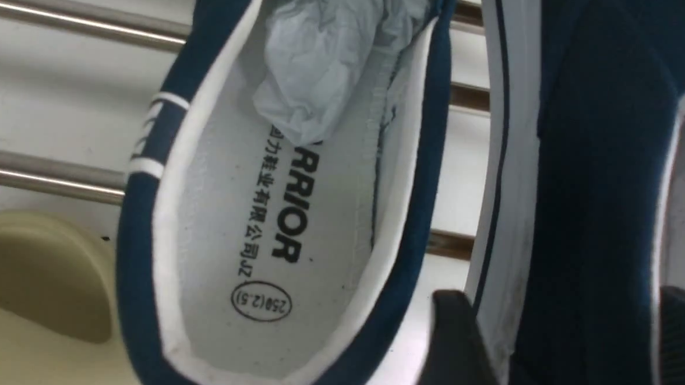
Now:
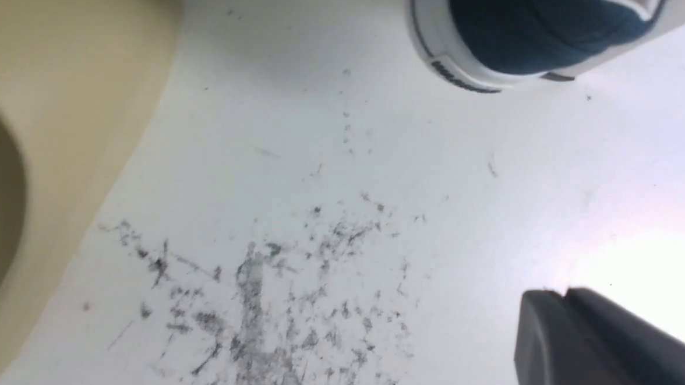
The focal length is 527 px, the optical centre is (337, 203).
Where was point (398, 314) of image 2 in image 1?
out of view
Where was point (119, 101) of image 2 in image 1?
out of view
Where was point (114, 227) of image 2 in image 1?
out of view
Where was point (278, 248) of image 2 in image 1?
out of view
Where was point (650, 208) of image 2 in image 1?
out of view
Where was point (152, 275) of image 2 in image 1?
out of view
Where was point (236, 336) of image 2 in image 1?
out of view
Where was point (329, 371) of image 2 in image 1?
out of view
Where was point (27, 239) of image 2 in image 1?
out of view
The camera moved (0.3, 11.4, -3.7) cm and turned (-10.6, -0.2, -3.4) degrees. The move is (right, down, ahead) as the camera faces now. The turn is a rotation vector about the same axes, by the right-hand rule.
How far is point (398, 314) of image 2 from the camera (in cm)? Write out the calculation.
Same point in image 1: out of view, so can't triangulate
Estimated depth ≈ 28.2 cm
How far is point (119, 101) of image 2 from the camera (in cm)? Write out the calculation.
Same point in image 1: out of view, so can't triangulate
Estimated depth ≈ 23.9 cm
